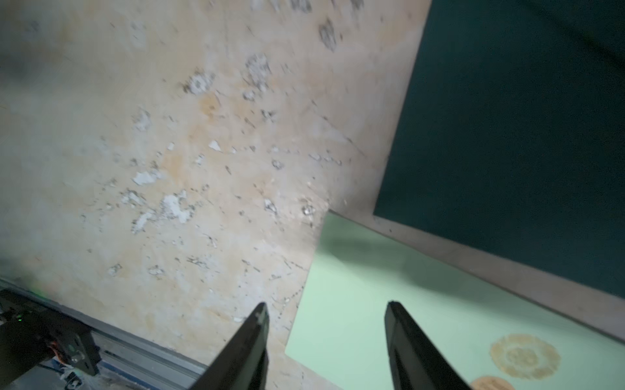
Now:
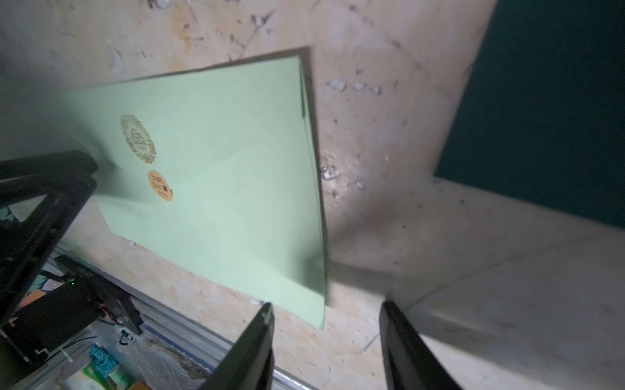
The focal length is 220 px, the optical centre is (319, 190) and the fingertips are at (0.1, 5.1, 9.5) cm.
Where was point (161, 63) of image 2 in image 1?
[185, 126]
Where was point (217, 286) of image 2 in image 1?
[202, 306]
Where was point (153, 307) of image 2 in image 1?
[120, 340]
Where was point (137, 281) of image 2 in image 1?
[106, 312]
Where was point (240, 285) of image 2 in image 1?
[227, 302]
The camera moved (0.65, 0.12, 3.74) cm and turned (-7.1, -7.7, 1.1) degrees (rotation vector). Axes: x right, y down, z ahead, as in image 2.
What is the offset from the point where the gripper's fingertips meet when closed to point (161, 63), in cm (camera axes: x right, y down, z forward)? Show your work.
Same point in image 1: (185, 126)
Lens distortion: small
With the camera's turn undone = (185, 126) rotated by (7.1, 7.7, -1.1) degrees = (217, 103)
Parallax in x = 217 - 161 = 56 px
Pixels from centre = 217 - 319 = -102 px
Depth = (focal length · move right - pixels from centre · move ahead) / parallax = (220 · 0.65 - (-102) · 3.74) / 56 = (143 - (-381.48)) / 56 = 524.48 / 56 = 9.4 cm
Right of the camera ≈ -6.8 cm
Down from the camera ≈ -5.1 cm
Offset = (right, down, depth) - fingertips = (-6.8, -5.1, 9.4) - (0.1, 5.1, 9.5) = (-6.9, -10.2, -0.1) cm
Would closing now pinch that exact spot? no
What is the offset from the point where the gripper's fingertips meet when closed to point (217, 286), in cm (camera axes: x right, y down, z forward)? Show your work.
Same point in image 1: (202, 306)
Lens distortion: small
With the camera's turn undone = (202, 306) rotated by (7.1, 7.7, -1.1) degrees = (244, 269)
Parallax in x = 244 - 217 = 27 px
Pixels from centre = 244 - 319 = -75 px
Depth = (focal length · move right - pixels from centre · move ahead) / parallax = (220 · 0.65 - (-75) · 3.74) / 27 = (143 - (-280.5)) / 27 = 423.5 / 27 = 15.7 cm
Right of the camera ≈ -7.3 cm
Down from the camera ≈ 6.4 cm
Offset = (right, down, depth) - fingertips = (-7.3, 6.4, 15.7) - (0.1, 5.1, 9.5) = (-7.4, 1.3, 6.2) cm
Would closing now pinch that exact spot? no
